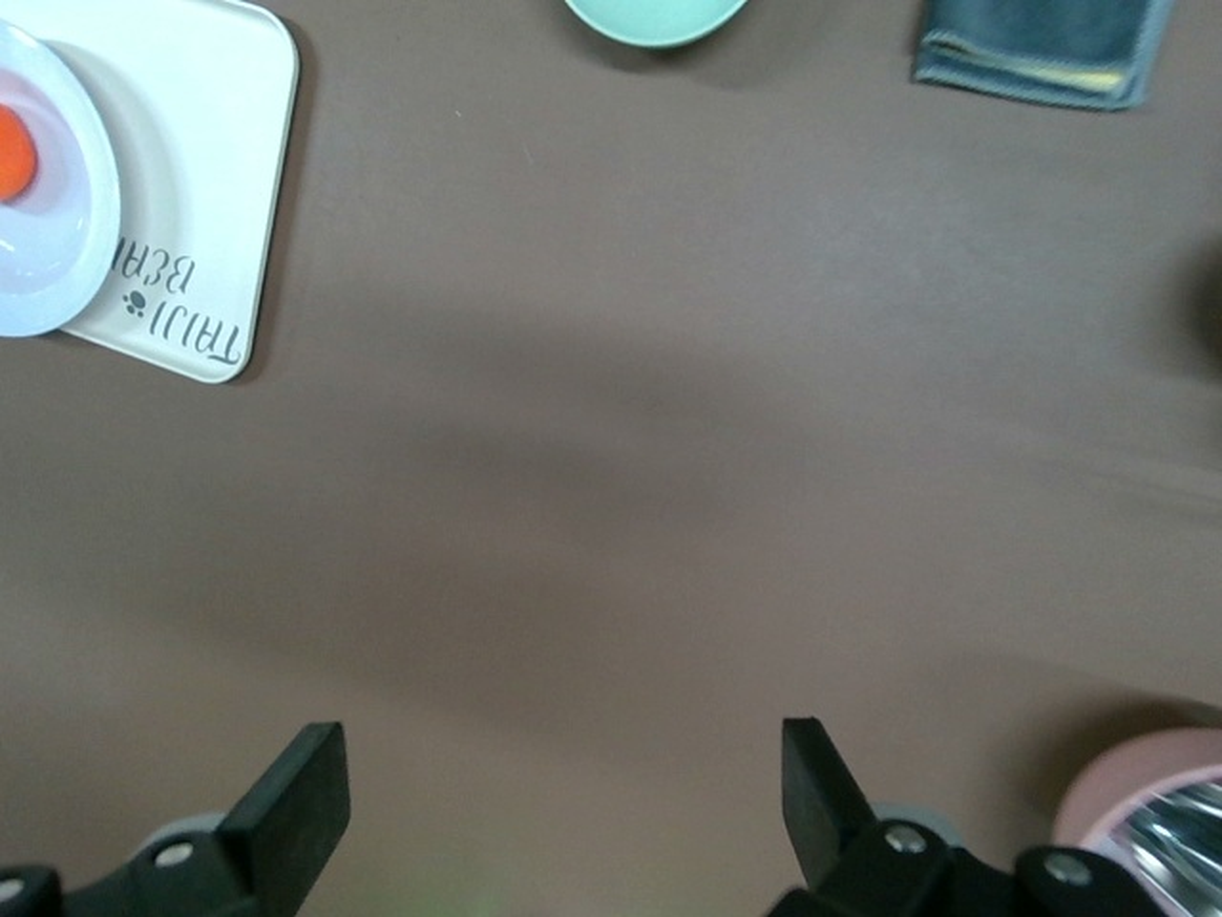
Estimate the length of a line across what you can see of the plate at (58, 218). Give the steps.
Real size ≈ 19.5 cm
Edge pixels: (60, 58), (60, 325)
Size in pixels = 325 - 58 = 267 px
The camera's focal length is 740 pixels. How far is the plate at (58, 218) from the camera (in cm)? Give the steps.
Depth = focal length × real size / size in pixels = 740 × 19.5 / 267 = 54.0 cm
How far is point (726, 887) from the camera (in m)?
0.577
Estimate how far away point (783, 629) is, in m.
0.523
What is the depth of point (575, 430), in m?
0.523
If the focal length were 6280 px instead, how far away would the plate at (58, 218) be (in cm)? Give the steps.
Depth = focal length × real size / size in pixels = 6280 × 19.5 / 267 = 458.7 cm
